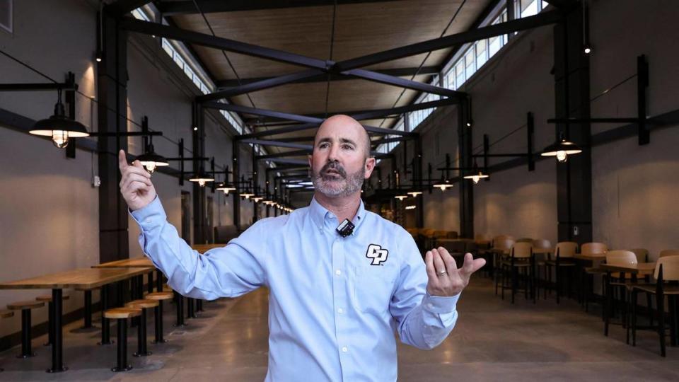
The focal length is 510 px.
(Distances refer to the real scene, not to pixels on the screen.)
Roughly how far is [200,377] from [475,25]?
11.6 metres

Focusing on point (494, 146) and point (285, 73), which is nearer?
point (494, 146)

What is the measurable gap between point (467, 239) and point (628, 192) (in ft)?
23.8

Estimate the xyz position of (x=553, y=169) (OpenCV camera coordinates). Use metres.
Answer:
(4.28, -0.43, 10.20)

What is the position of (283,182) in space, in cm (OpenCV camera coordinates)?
(-522, -83, 4797)

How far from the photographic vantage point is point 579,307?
822cm

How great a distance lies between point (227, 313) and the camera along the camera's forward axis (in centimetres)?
834

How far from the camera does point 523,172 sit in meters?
11.8

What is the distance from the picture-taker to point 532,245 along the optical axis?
985 cm

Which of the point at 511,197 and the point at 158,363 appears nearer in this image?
the point at 158,363

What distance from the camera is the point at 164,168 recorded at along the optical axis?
12.0m

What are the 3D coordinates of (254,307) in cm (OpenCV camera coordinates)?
(-148, 202, 885)

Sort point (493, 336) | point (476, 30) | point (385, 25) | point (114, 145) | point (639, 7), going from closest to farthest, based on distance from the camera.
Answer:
point (493, 336) → point (639, 7) → point (114, 145) → point (476, 30) → point (385, 25)

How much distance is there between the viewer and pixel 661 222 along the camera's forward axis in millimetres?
6977

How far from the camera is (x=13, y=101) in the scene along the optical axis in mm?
6184

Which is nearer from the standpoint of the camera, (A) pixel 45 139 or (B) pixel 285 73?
(A) pixel 45 139

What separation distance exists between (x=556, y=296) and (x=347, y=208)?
27.6 feet

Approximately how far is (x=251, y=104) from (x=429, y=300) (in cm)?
2074

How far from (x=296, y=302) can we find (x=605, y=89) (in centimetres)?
862

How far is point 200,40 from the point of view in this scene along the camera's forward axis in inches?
409

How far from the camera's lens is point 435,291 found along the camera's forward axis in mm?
1172

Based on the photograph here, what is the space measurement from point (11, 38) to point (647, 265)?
8.26 metres

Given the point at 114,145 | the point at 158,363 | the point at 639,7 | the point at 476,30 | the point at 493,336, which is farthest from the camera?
the point at 476,30
